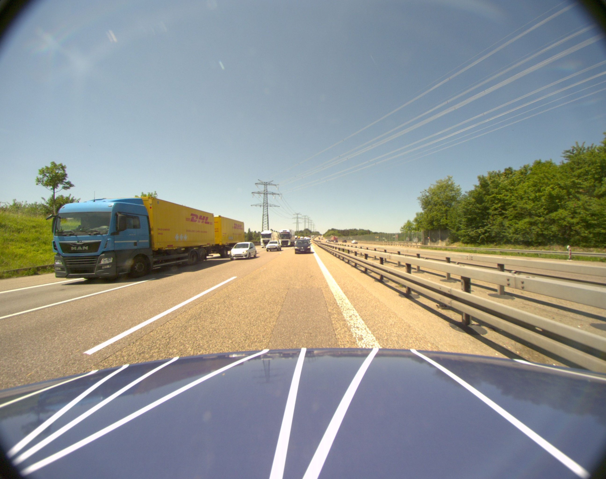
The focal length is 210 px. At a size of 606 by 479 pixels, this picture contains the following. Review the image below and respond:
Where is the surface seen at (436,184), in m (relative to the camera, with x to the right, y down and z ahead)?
(28.90, -12.46, 46.33)

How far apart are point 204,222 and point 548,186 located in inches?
1488

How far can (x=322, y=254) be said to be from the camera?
22.5 meters

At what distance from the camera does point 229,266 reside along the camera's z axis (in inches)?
569

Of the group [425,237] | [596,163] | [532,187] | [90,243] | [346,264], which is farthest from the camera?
[425,237]

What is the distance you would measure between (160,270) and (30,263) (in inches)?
374

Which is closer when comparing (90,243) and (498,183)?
(90,243)

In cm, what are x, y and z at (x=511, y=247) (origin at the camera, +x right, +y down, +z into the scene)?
(2766, 74, 2838)

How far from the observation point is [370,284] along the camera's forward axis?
7697 mm

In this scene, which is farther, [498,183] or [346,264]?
[498,183]

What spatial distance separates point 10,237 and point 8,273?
23.0 feet

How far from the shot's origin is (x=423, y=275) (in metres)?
4.55

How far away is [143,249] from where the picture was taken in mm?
10189

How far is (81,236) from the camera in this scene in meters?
8.45

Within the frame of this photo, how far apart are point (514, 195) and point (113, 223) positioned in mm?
44615

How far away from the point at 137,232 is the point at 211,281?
4.42m

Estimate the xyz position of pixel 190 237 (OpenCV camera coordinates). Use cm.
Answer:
(-765, -31, 1430)

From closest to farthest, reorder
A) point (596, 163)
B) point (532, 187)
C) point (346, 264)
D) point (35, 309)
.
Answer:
point (35, 309) → point (346, 264) → point (596, 163) → point (532, 187)

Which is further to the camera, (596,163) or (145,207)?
(596,163)

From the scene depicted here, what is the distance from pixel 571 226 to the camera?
22818mm

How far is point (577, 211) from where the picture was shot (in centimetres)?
2195

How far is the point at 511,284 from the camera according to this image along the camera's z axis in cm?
543

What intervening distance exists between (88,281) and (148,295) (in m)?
4.13
